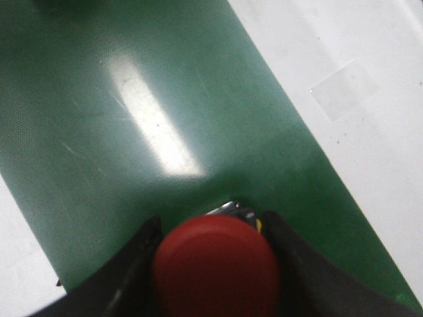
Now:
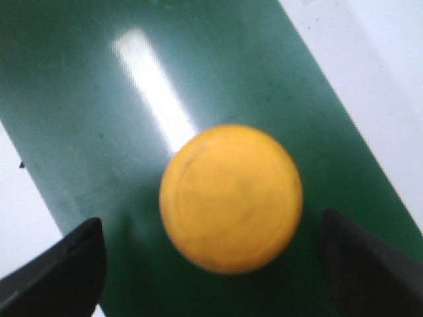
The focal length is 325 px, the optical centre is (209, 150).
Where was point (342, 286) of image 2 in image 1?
on the gripper
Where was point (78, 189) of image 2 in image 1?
out of view
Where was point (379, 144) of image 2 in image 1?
[417, 257]
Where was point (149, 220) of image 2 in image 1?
out of view
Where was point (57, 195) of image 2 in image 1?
out of view
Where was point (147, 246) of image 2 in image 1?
out of view
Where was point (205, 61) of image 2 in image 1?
hidden
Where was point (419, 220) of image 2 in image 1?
out of view
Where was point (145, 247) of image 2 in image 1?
out of view
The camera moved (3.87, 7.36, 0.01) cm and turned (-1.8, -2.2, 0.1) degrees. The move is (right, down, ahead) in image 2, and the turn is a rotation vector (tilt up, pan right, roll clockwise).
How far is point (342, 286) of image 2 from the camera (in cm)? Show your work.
Match in image 1: it moves with the camera, so can't triangulate
Estimated depth ≈ 10.0 cm
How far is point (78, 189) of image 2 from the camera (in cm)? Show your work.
Match in image 1: out of view, so can't triangulate
Estimated depth ≈ 15.8 cm
